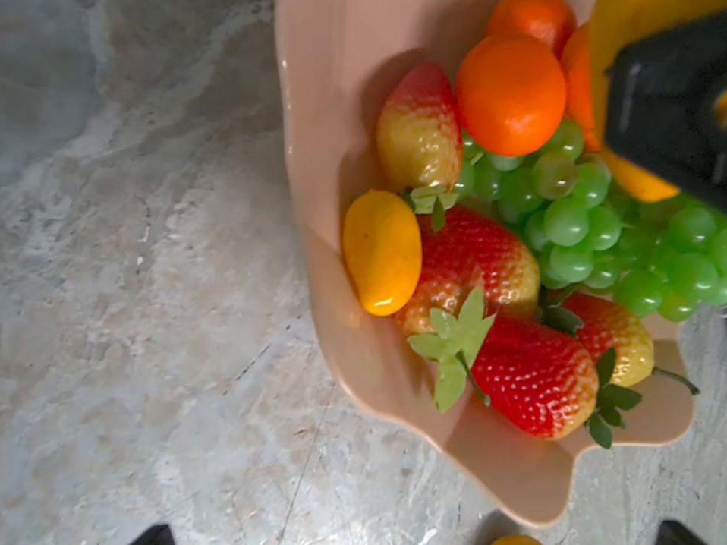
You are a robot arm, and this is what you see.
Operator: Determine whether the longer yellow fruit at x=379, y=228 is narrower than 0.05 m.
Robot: yes
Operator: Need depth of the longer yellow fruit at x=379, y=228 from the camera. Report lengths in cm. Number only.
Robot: 16.4
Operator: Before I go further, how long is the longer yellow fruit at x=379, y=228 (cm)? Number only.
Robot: 3.8
